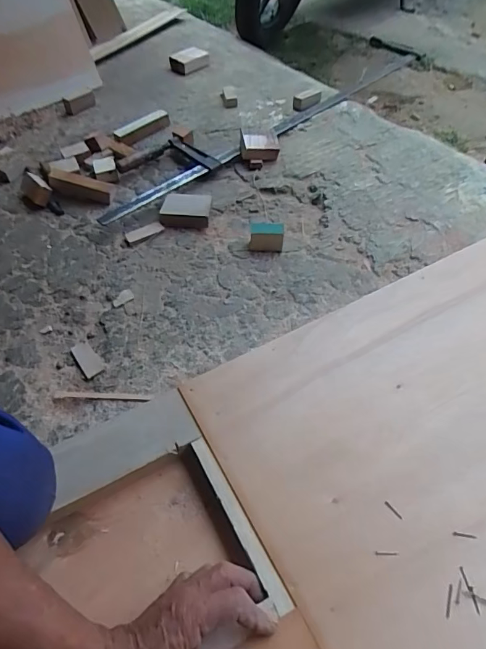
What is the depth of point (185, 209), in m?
0.862
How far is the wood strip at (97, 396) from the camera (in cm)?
64.9
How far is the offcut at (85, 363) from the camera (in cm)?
69.0
